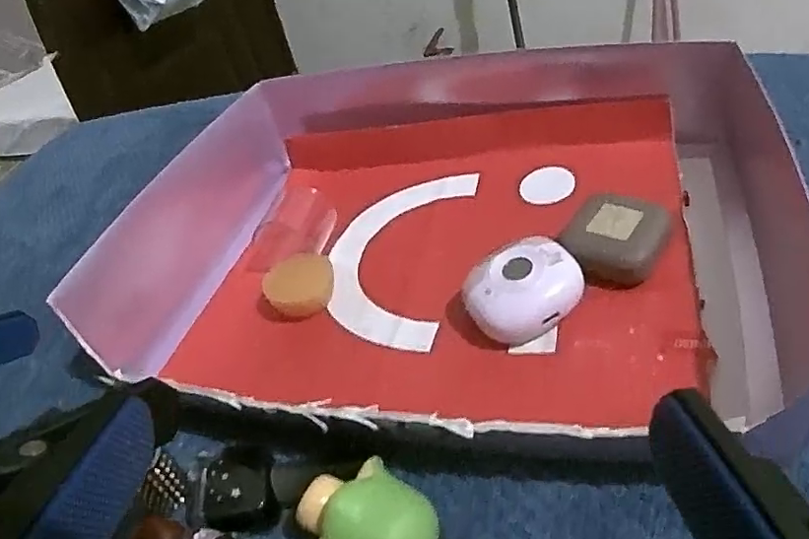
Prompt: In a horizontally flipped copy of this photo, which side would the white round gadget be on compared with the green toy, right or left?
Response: left

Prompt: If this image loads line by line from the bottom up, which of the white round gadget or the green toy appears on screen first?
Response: the green toy

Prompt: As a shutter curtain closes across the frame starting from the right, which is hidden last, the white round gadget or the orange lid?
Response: the orange lid

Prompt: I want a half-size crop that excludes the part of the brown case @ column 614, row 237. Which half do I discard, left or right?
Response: right

